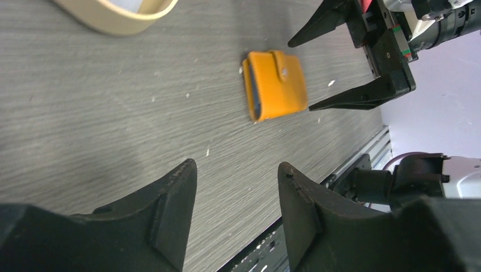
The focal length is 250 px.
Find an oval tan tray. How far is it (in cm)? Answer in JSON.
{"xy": [104, 16], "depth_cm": 15.3}
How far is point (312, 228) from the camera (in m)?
0.08
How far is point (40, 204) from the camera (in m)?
0.15
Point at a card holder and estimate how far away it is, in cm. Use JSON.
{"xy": [276, 92], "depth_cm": 29.1}
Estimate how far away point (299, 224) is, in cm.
9.7
